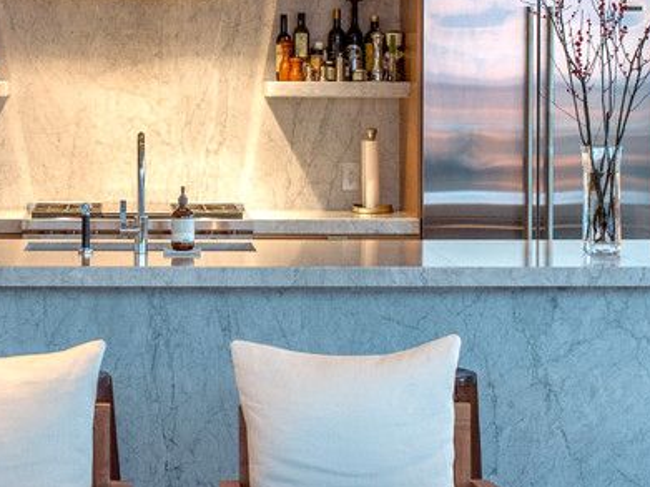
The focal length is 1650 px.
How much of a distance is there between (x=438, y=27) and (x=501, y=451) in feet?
7.87

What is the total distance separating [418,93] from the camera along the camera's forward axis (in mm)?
7202

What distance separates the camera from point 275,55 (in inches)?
304

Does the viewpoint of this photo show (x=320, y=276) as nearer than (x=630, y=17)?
Yes

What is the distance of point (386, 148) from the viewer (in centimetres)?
774

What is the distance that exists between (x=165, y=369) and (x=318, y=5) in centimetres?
296

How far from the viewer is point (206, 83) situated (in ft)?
25.3

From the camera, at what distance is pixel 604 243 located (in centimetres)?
522

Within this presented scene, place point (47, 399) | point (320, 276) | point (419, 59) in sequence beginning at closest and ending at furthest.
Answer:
point (47, 399)
point (320, 276)
point (419, 59)

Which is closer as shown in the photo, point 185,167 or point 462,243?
point 462,243

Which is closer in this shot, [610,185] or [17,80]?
[610,185]

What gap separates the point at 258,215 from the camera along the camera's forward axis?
747cm

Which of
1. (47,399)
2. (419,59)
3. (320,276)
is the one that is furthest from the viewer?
(419,59)

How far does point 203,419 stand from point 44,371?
1502 millimetres

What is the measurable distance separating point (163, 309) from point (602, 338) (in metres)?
1.39

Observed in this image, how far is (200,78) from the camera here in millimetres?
7712

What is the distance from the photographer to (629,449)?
5.41 m

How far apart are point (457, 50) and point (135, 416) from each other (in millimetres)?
2650

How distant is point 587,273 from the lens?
16.5 feet

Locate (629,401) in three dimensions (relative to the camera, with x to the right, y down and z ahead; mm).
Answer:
(954, 495, 5378)

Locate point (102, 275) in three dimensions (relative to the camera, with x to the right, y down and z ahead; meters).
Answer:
(-0.66, 0.09, 4.87)

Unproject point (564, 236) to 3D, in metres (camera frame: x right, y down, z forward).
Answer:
(1.02, -0.03, 7.24)

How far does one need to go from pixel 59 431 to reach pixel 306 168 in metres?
4.16
